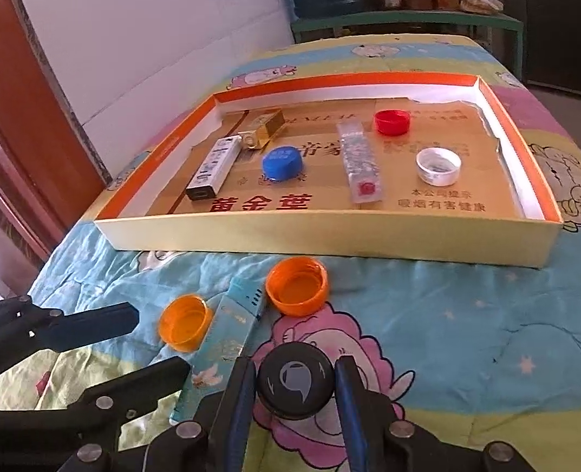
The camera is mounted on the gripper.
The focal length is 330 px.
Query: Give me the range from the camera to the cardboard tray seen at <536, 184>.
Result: About 15.4 cm.
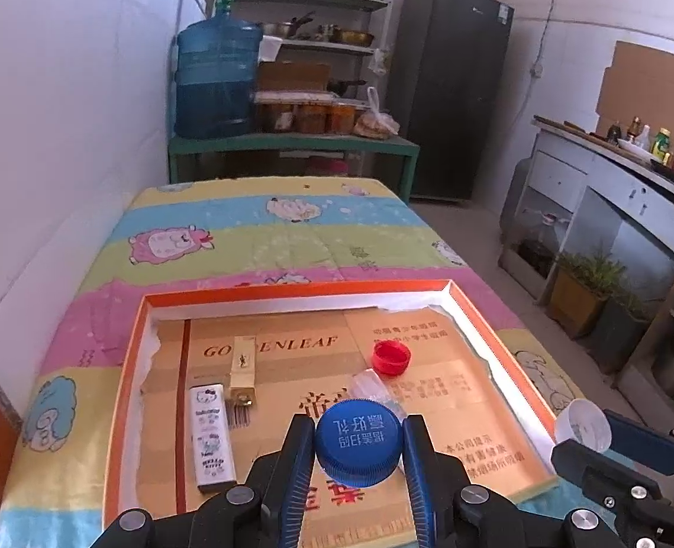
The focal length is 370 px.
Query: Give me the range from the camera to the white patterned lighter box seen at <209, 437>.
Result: About 20.3 cm.
